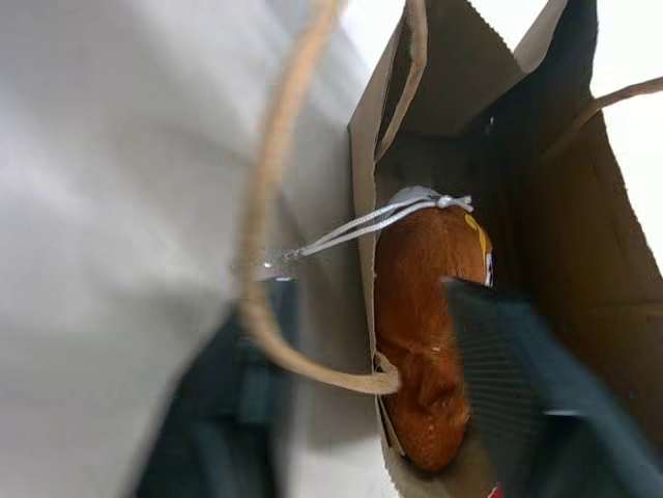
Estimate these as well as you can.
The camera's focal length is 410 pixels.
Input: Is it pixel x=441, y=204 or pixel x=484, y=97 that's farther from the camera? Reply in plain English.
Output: When pixel x=441, y=204 and pixel x=484, y=97 are compared by camera distance, the farther is pixel x=484, y=97.
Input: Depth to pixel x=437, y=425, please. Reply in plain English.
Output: Relative to the camera, pixel x=437, y=425 sits at a depth of 146 mm.
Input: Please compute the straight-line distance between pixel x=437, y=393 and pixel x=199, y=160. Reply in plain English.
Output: From pixel x=437, y=393 to pixel x=199, y=160 it is 122 mm.
